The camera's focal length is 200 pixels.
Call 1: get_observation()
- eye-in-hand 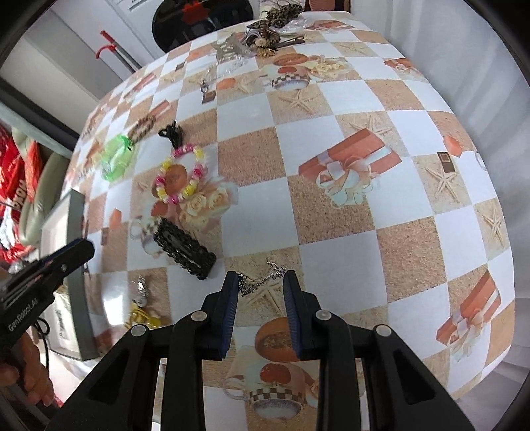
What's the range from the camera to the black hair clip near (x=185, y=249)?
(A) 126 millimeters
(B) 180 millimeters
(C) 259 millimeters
(B)

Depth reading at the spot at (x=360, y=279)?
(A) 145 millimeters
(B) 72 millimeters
(A)

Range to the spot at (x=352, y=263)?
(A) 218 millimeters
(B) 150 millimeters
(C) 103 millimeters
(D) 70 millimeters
(B)

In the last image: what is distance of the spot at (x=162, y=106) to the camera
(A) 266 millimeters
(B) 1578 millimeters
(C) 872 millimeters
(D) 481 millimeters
(A)

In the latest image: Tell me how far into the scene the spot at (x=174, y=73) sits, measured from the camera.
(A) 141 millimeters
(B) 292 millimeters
(B)

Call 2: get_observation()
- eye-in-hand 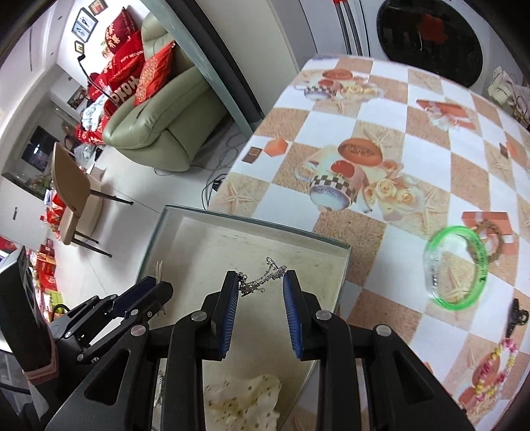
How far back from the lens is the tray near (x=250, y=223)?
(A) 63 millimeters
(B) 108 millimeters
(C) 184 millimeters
(C)

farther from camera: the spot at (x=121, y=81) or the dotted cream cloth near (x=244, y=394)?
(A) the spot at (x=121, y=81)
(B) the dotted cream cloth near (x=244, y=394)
(A)

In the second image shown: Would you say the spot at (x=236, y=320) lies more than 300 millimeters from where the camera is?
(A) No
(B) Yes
(A)

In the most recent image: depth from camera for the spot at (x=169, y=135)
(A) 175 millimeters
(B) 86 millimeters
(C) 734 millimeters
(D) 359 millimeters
(C)

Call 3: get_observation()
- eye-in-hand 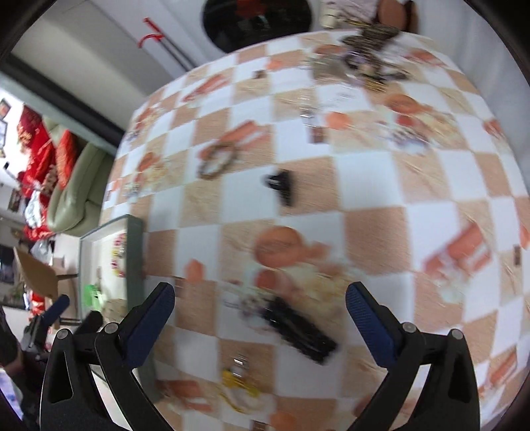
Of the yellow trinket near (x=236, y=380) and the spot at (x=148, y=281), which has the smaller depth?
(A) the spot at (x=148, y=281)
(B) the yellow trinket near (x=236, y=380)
(B)

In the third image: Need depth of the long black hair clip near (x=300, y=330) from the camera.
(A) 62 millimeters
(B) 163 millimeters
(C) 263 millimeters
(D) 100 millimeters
(B)

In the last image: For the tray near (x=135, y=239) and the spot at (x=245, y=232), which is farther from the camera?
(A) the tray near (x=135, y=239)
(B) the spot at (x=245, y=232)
(A)

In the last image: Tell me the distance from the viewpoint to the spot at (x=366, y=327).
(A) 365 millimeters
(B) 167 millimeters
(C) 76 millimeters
(C)

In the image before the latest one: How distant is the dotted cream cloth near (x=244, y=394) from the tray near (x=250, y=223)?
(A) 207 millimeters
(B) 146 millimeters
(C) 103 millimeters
(B)

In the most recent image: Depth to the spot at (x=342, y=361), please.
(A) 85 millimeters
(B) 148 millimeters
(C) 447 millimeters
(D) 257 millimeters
(B)

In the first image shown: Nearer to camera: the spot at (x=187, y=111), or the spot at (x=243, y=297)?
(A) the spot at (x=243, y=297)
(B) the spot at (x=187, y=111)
(A)

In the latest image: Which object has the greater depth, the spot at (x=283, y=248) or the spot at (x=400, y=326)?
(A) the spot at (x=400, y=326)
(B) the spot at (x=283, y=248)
(B)

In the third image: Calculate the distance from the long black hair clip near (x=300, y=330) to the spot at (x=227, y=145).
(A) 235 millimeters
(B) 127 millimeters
(A)

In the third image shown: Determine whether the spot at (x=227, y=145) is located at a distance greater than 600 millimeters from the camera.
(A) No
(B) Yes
(A)

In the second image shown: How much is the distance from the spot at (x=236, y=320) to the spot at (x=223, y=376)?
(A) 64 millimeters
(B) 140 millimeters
(A)

